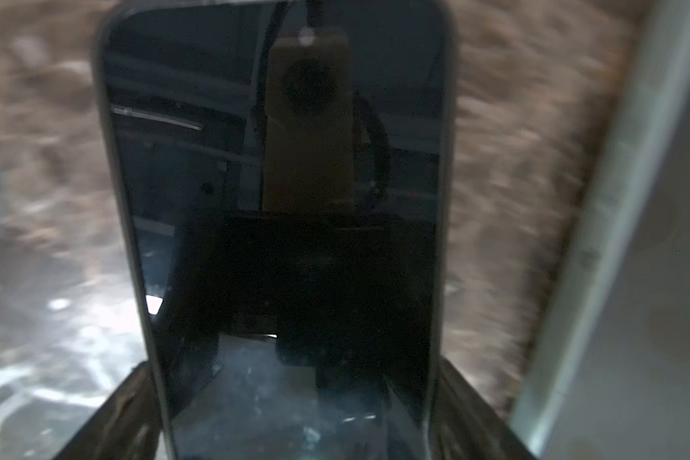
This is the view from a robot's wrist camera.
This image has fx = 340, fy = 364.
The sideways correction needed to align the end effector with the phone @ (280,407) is 0.3 cm to the left.
